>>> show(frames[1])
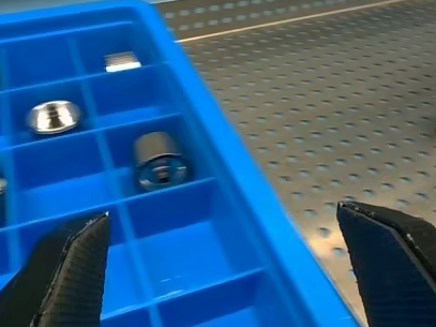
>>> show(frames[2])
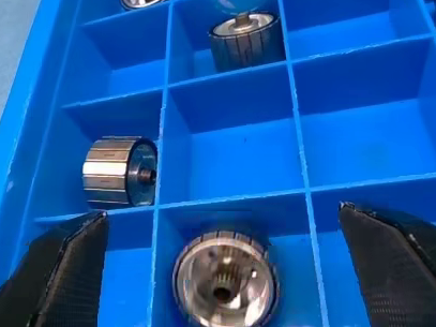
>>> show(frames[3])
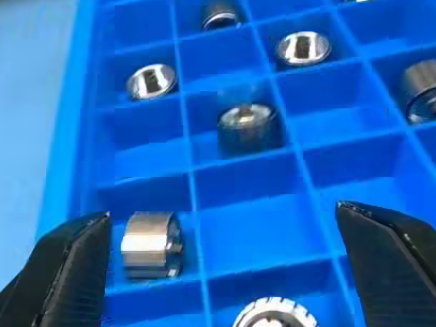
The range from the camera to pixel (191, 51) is 27.6 cm.
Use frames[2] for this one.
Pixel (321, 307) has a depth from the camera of 12.0 cm.
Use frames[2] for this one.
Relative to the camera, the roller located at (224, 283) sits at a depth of 14.4 cm.
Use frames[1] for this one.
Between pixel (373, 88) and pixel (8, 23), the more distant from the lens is pixel (373, 88).
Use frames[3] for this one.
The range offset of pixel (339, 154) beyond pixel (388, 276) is 12.6 cm.
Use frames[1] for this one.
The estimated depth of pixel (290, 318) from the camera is 16.8 cm.
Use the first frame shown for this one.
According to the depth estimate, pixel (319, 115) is 33.1 cm from the camera.
